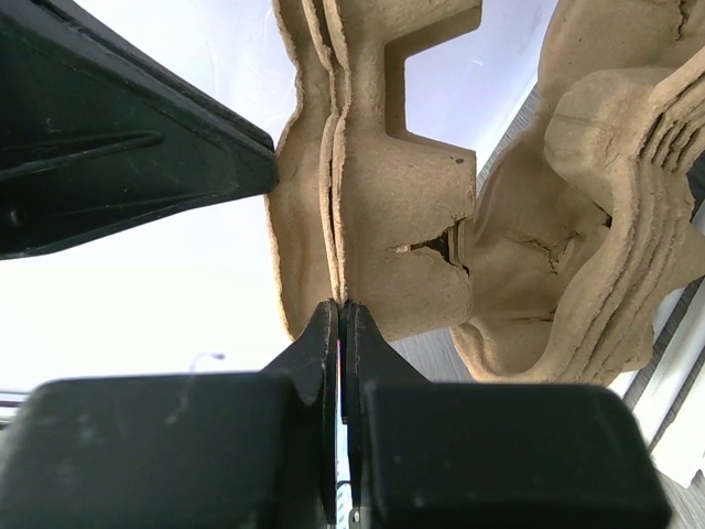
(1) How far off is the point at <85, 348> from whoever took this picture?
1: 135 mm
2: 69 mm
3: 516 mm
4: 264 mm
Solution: 3
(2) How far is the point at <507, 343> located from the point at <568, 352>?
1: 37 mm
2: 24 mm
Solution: 1
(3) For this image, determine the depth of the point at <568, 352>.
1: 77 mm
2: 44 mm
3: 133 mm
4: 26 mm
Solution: 3
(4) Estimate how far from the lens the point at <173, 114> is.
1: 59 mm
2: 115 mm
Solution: 2
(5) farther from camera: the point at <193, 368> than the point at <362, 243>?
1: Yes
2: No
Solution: 1
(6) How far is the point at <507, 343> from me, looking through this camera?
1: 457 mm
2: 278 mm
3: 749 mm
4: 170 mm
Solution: 4
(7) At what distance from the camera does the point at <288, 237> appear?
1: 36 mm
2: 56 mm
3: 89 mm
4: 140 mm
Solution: 4
